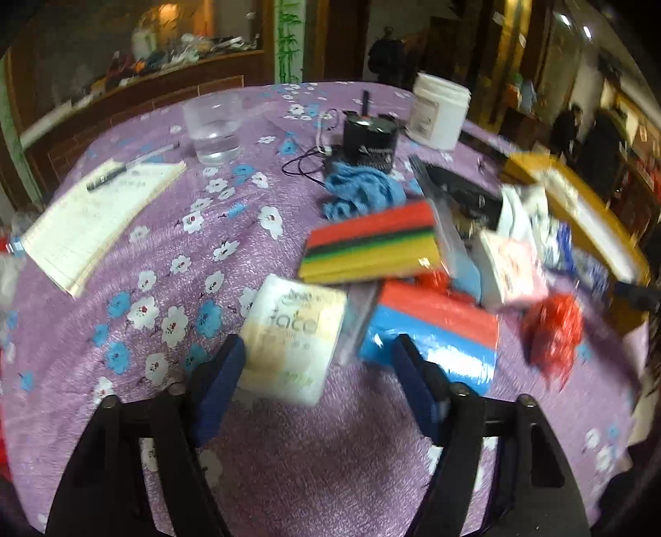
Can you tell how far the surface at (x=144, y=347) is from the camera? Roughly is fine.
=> 5 in
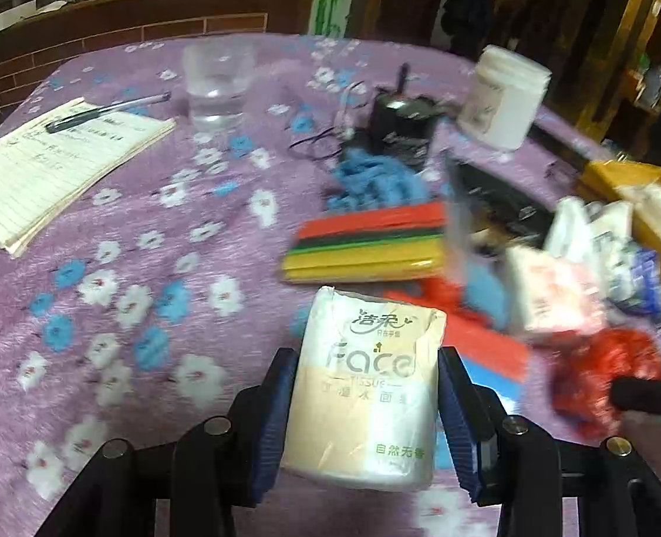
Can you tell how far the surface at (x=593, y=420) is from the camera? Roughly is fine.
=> 5 in
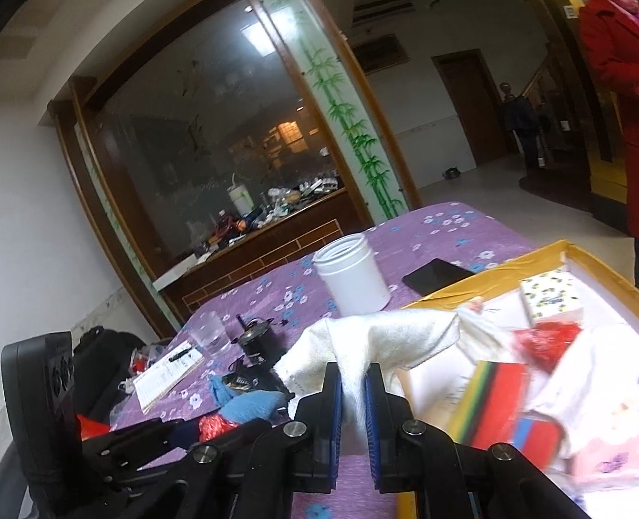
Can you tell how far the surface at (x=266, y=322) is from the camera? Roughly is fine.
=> 17 in
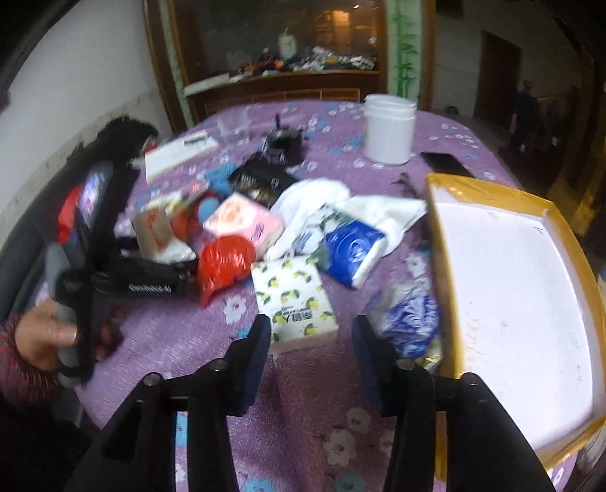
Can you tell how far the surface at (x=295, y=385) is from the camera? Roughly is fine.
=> 6 in
